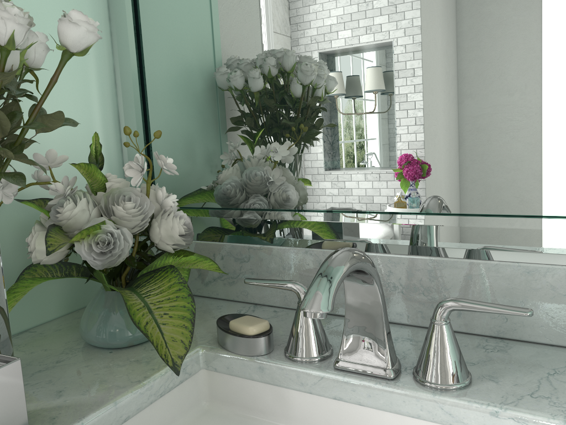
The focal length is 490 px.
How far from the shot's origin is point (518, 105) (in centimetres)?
79

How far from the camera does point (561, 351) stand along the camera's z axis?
2.54 ft

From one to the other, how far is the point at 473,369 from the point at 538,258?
0.21 meters

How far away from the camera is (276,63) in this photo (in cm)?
99

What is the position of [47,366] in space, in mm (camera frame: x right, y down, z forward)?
(-400, 296, 831)

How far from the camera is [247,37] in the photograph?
1017 mm

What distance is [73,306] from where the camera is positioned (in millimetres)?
1105

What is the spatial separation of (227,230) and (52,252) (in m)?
0.42

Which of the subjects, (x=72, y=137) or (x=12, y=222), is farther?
(x=72, y=137)

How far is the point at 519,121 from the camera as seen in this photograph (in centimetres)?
79

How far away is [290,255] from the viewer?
1.02 meters

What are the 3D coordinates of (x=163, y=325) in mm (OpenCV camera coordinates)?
(-190, 213, 780)

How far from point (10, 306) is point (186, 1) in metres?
0.72

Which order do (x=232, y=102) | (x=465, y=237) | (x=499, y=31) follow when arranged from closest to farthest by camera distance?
(x=499, y=31), (x=465, y=237), (x=232, y=102)

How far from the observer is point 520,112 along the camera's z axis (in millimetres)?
785

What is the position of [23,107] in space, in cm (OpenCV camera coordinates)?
(-53, -17, 100)

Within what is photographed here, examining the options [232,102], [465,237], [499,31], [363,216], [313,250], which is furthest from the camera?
[232,102]

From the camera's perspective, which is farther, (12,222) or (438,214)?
(12,222)

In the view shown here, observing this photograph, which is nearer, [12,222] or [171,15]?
[12,222]

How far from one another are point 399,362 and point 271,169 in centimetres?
46

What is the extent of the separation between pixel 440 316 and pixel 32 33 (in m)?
0.78

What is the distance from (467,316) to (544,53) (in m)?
0.45

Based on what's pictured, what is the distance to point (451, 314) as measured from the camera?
34.1 inches
